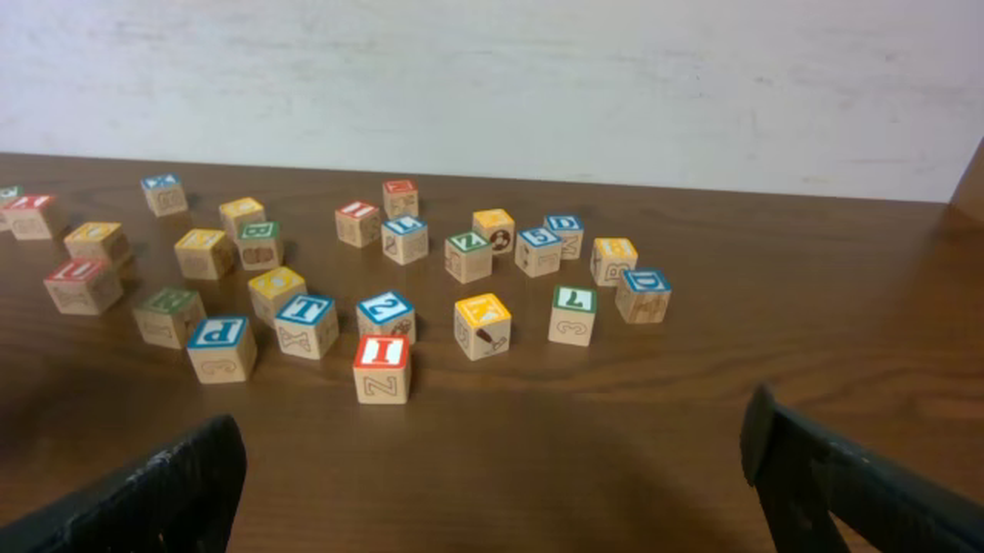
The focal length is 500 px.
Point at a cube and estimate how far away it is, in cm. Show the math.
Location: (483, 320)
Endpoints: (475, 296), (490, 354)
Apparent size = sqrt((490 - 475)^2 + (354 - 296)^2) = 60 px
True size ≈ 4.1 cm
Depth = focal length * true size / apparent size = 500 * 4.1 / 60 = 34.2 cm
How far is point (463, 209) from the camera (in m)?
0.53
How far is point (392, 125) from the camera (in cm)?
58.1
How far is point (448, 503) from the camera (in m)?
0.25
